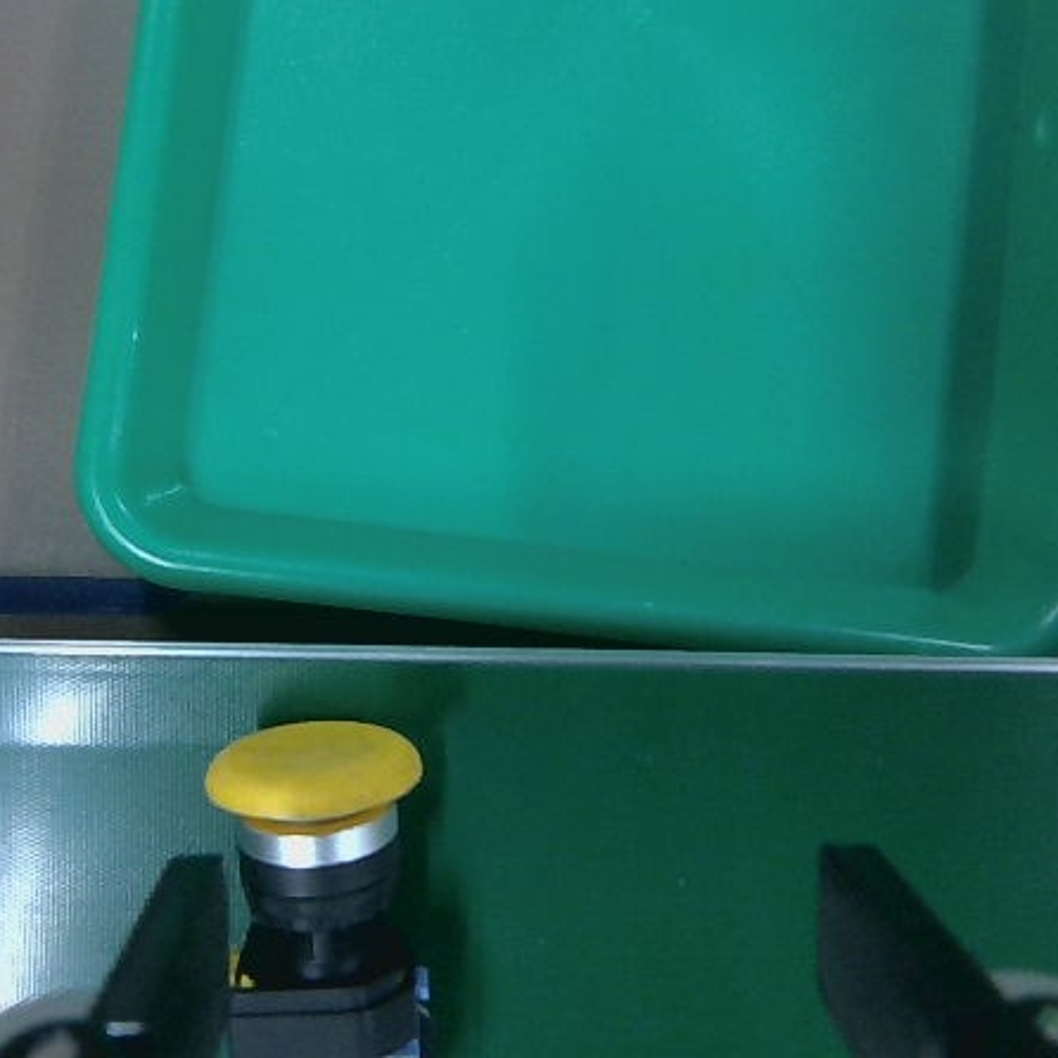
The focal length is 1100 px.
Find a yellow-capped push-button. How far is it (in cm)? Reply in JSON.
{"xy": [304, 774], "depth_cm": 19.5}
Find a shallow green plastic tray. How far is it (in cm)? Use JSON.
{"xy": [622, 276], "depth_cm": 29.2}
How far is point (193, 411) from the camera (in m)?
0.287
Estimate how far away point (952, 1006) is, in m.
0.110
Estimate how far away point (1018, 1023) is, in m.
0.103
